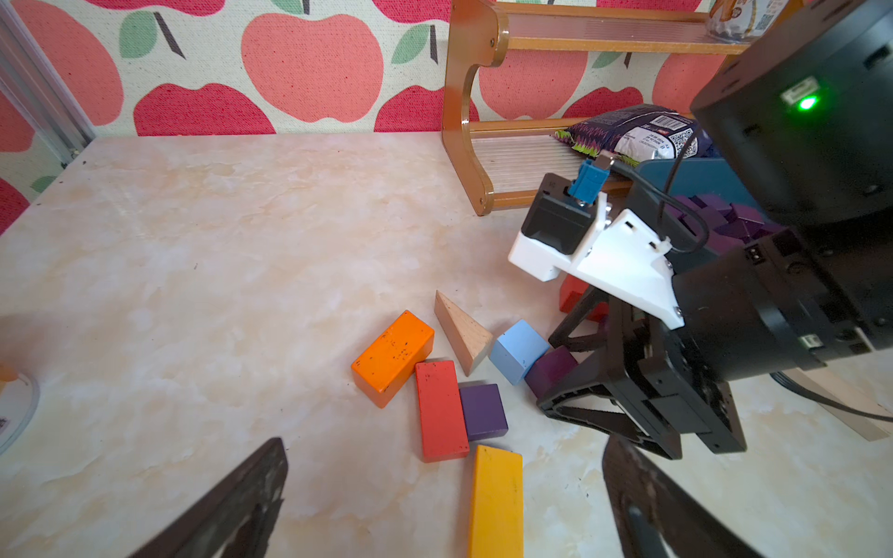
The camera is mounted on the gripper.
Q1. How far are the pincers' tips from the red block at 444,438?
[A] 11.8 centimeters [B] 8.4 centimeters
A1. A

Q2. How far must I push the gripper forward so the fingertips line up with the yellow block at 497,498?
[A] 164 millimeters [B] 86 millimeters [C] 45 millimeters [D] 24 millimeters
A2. C

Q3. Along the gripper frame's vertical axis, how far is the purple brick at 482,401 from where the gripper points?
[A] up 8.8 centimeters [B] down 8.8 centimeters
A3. B

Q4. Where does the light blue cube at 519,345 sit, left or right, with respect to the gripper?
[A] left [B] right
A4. B

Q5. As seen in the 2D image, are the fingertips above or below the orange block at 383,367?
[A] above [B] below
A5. B

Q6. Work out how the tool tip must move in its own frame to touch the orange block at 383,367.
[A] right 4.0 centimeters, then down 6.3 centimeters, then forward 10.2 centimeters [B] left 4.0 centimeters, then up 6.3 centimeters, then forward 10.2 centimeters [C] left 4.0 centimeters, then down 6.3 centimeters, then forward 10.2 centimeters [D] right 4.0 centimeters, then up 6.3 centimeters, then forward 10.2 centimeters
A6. C

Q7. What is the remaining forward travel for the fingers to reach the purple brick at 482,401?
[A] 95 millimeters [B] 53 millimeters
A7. A

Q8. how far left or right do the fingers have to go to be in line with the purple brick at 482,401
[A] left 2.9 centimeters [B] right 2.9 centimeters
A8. B

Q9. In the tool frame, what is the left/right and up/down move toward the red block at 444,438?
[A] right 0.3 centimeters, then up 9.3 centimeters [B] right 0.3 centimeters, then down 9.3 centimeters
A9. B

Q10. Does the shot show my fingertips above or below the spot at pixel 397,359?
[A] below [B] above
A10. A

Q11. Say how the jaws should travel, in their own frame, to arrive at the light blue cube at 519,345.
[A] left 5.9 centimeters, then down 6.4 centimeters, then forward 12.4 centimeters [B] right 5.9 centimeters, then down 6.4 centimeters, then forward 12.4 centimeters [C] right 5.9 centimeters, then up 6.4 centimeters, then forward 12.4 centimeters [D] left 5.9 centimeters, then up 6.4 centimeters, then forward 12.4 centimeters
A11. B

